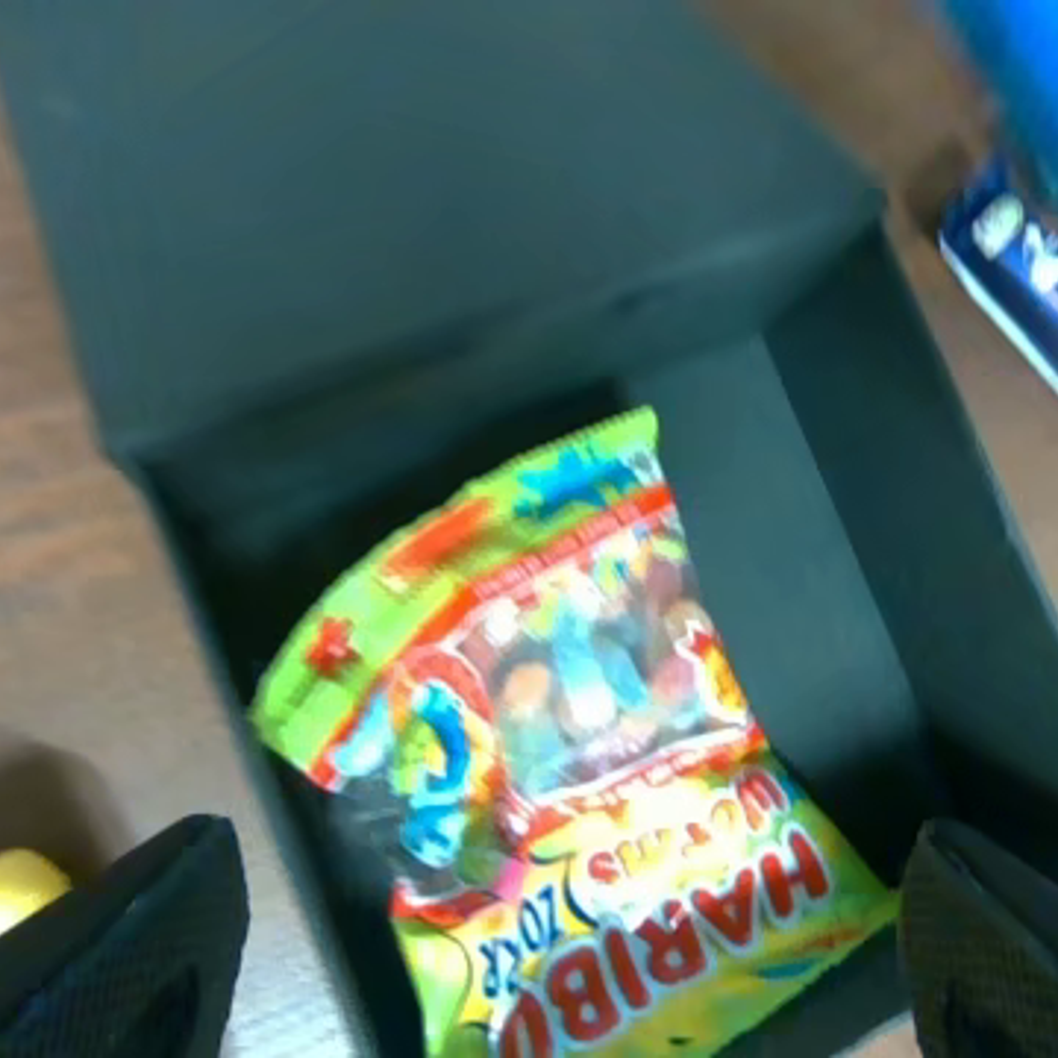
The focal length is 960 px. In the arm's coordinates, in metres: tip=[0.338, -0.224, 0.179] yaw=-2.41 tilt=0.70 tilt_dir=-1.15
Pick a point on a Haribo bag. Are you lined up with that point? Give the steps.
Haribo bag: at (504, 700)
Where the gripper would land if it went straight down: (405, 779)
Offset right in the image ~ 0.025 m
Offset up in the image ~ 0.020 m
Image right, in the arm's axes = (cos(yaw), sin(yaw)) = (cos(-2.41), sin(-2.41)) = (-0.744, -0.668)
Image up, in the arm's axes = (-sin(yaw), cos(yaw)) = (0.668, -0.744)
Move = offset right * image right + offset up * image up = 0.025 * (-0.744, -0.668) + 0.020 * (0.668, -0.744) = (-0.005, -0.032) m
New position = tip + move = (0.338, -0.224) + (-0.005, -0.032) = (0.333, -0.256) m
Distance to move = sqrt((-0.005)**2 + (-0.032)**2) = 0.032 m
Lined up (within 0.02 m)? 0.032 >= 0.02, so no
